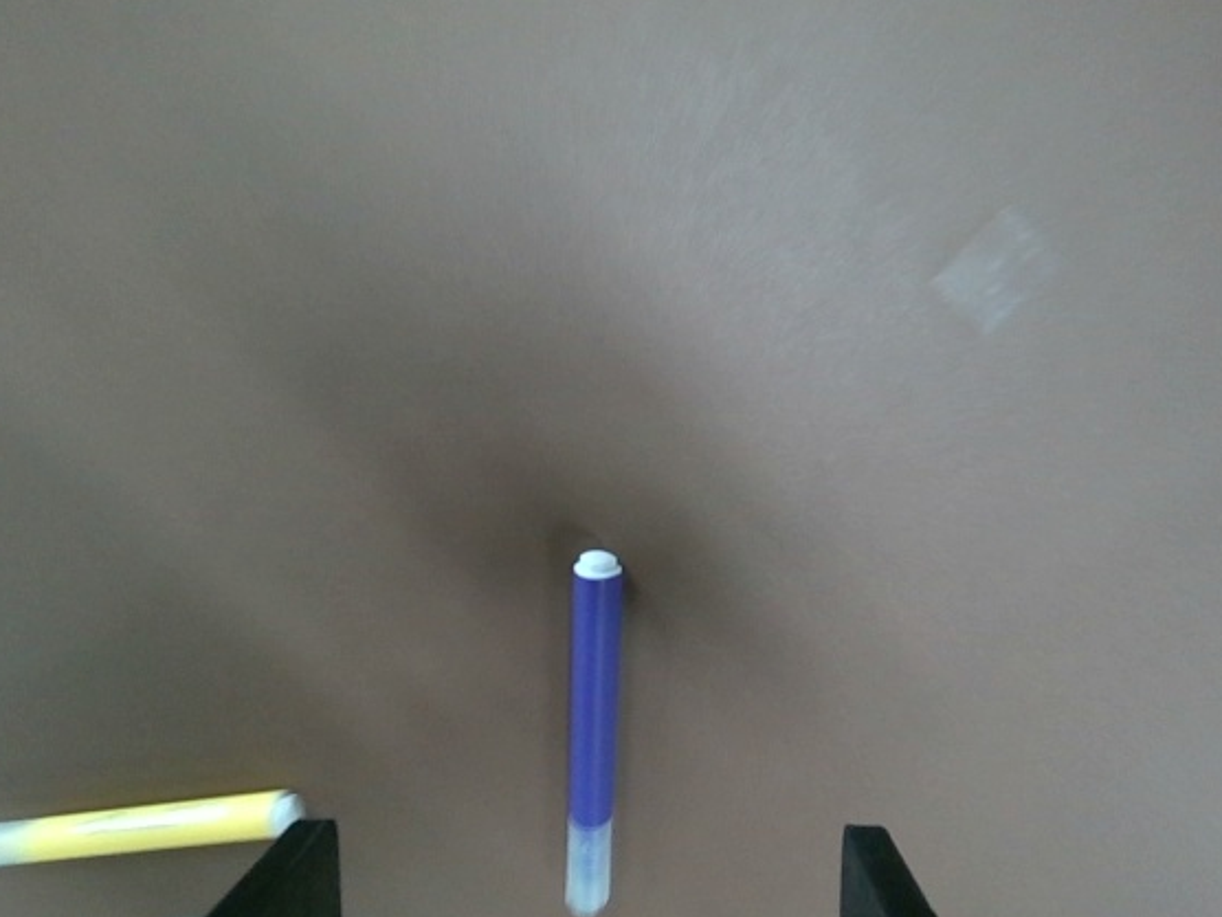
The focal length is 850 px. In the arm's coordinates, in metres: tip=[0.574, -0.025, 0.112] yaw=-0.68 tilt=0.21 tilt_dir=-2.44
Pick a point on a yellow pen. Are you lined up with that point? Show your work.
Yellow pen: pixel (236, 819)
Where the gripper would land: (628, 605)
Gap right in the picture ≈ -0.140 m
Gap up in the picture ≈ -0.078 m
Picture right, in the arm's axes = (cos(yaw), sin(yaw)) = (cos(-0.68), sin(-0.68)) = (0.778, -0.629)
Picture up, in the arm's axes = (-sin(yaw), cos(yaw)) = (0.629, 0.778)
Move = gap right × picture right + gap up × picture up = -0.140 × (0.778, -0.629) + (-0.078) × (0.629, 0.778) = (-0.158, 0.027) m
Goal = tip + move = (0.574, -0.025) + (-0.158, 0.027) = (0.416, 0.002) m
Length of the move = √((-0.158)² + 0.027²) = 0.160 m
Lined up (within 0.02 m)? 0.160 ≥ 0.02, so no
